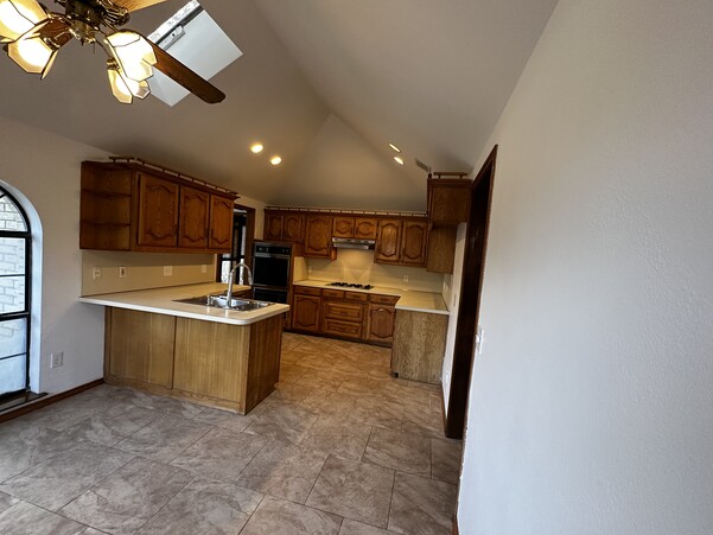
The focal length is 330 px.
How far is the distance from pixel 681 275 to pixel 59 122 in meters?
3.66

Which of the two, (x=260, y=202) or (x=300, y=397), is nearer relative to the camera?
(x=300, y=397)

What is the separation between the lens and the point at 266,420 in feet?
8.90

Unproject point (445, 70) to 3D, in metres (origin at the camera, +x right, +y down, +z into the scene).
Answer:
(0.44, -0.97, 1.64)

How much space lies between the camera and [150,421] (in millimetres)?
2567

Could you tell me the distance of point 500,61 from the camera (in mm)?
1396

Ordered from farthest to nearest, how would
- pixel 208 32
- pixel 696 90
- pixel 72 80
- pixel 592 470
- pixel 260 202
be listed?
1. pixel 260 202
2. pixel 208 32
3. pixel 72 80
4. pixel 592 470
5. pixel 696 90

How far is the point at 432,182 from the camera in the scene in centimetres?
300

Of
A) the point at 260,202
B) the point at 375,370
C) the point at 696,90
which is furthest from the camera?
the point at 260,202

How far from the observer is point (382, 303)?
515 cm

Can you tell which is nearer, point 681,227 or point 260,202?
point 681,227

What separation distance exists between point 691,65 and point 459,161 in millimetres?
2591

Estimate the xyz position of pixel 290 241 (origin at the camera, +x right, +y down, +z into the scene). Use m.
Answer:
(-1.17, -0.45, 5.67)

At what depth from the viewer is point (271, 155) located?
4445mm

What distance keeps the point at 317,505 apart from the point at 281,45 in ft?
11.2

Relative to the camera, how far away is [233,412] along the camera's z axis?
2.81 m

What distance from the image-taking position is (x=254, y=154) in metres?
4.21

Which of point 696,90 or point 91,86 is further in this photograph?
point 91,86

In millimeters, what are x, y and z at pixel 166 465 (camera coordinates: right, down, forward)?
(-1241, 1293, 2074)

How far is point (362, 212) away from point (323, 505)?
4304 millimetres

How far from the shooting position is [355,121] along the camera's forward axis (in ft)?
12.3

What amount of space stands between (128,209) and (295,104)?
2064 millimetres

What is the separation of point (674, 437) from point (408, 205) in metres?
5.13
